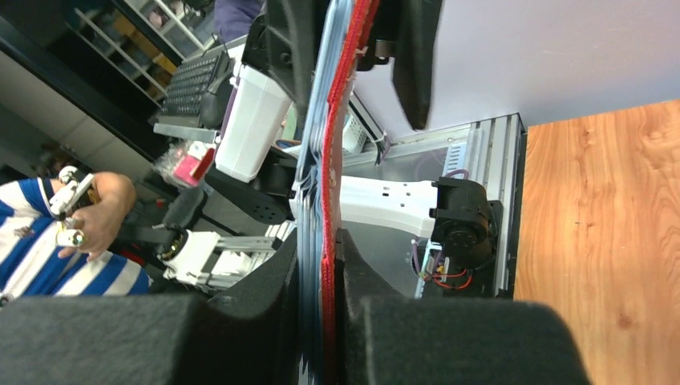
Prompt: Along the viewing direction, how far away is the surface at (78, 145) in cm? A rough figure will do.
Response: 356cm

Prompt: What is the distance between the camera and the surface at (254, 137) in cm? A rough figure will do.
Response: 39cm

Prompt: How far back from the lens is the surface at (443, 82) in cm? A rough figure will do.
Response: 66cm

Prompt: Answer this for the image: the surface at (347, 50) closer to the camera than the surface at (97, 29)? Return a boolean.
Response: true

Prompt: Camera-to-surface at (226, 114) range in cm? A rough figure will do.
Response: 39cm

